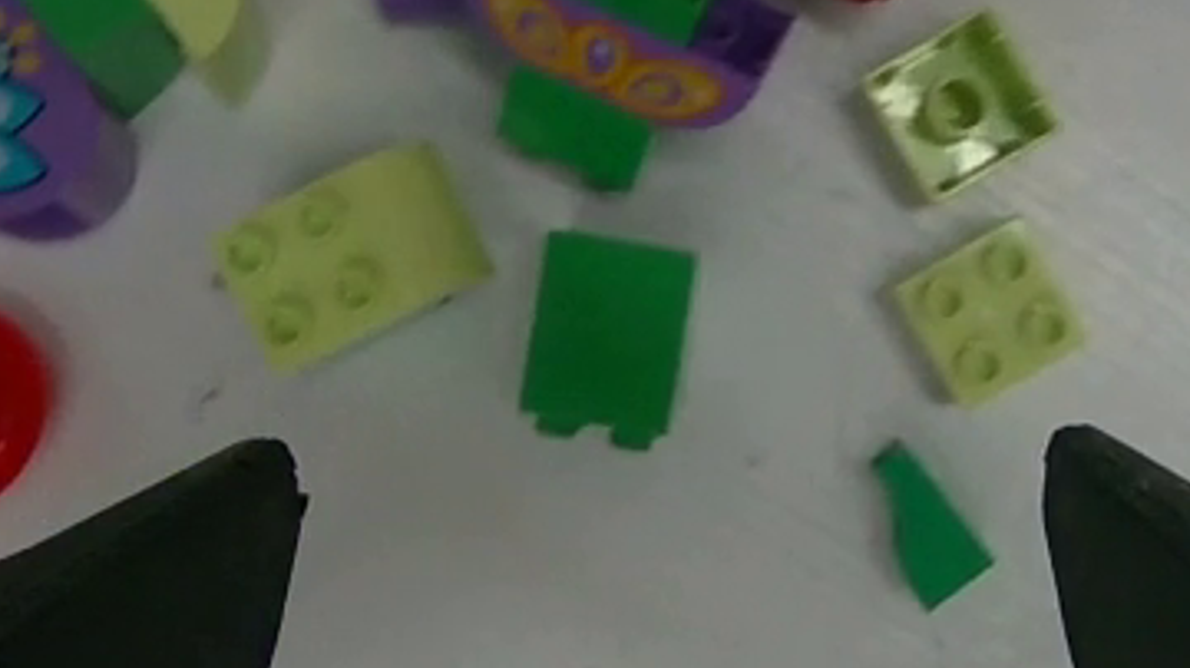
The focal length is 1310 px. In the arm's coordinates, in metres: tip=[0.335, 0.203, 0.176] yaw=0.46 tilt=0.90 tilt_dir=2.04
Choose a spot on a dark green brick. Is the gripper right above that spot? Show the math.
Dark green brick: at (609, 332)
Going straight down, the gripper lands at: (702, 397)
Error right in the picture ≈ -0.018 m
Error up in the picture ≈ 0.016 m
Picture right, in the arm's axes = (cos(yaw), sin(yaw)) = (cos(0.46), sin(0.46)) = (0.896, 0.444)
Picture up, in the arm's axes = (-sin(yaw), cos(yaw)) = (-0.444, 0.896)
Move = error right × picture right + error up × picture up = -0.018 × (0.896, 0.444) + 0.016 × (-0.444, 0.896) = (-0.023, 0.006) m
Target = tip + move = (0.335, 0.203) + (-0.023, 0.006) = (0.312, 0.209) m
Distance to move = √((-0.023)² + 0.006²) = 0.024 m
Lined up (within 0.02 m)? 0.024 ≥ 0.02, so no
